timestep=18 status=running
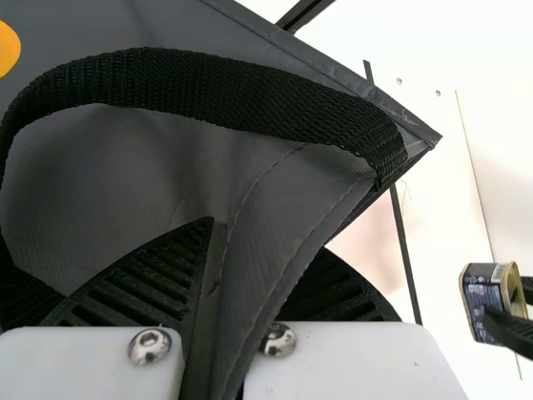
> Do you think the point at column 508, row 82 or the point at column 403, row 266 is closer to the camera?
the point at column 403, row 266
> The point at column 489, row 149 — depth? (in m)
approximately 0.737 m
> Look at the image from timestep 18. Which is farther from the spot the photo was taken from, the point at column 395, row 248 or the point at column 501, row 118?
the point at column 501, row 118
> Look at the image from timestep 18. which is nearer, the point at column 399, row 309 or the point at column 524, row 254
the point at column 399, row 309
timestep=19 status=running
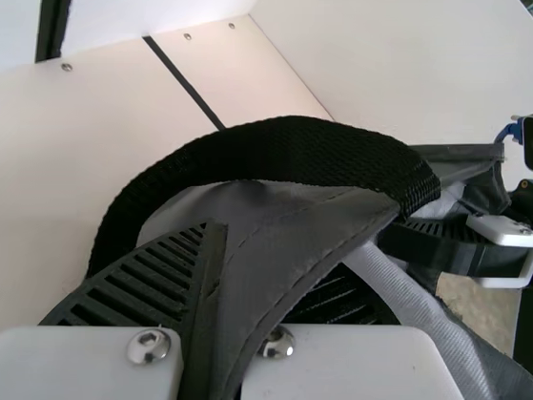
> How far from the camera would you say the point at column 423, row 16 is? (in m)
approximately 0.669 m
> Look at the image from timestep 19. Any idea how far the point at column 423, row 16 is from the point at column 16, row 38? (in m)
approximately 0.650 m
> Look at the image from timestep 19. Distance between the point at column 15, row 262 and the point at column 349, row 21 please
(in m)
approximately 0.696 m
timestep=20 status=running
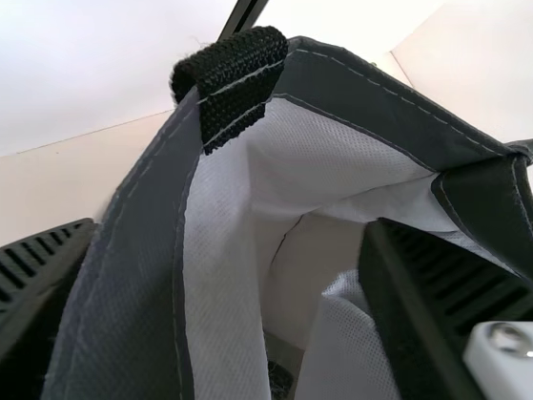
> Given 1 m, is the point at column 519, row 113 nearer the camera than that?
yes
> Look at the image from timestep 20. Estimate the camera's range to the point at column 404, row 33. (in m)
approximately 0.704 m
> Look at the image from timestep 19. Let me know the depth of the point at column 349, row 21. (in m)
approximately 0.734 m
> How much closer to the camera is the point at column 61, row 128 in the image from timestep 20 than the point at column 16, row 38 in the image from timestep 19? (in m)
0.091 m
